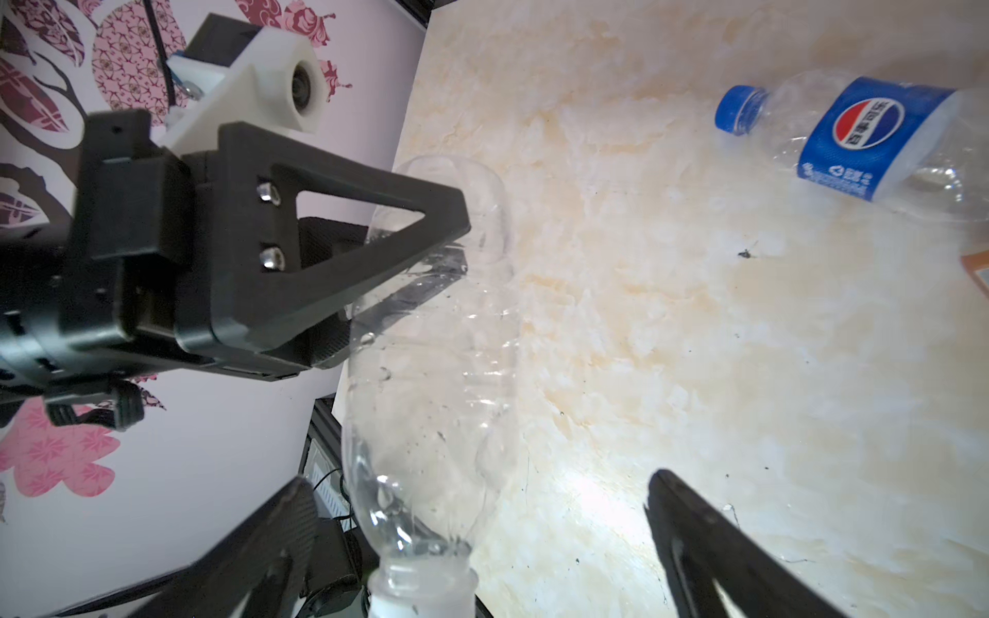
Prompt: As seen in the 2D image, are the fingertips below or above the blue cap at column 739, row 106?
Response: The fingertips appear below the blue cap at column 739, row 106 in the 2D image.

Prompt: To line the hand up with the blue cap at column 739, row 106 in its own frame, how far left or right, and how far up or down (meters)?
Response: It's 0.196 meters to the right and 0.088 meters up.

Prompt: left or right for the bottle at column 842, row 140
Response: Easy: right.

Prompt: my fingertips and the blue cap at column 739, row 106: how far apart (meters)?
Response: 0.310 meters away.

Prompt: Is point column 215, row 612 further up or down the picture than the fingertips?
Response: Point column 215, row 612 is further down in the picture.

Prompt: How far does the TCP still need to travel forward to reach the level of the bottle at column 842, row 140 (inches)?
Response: That'd be 6.1 inches.

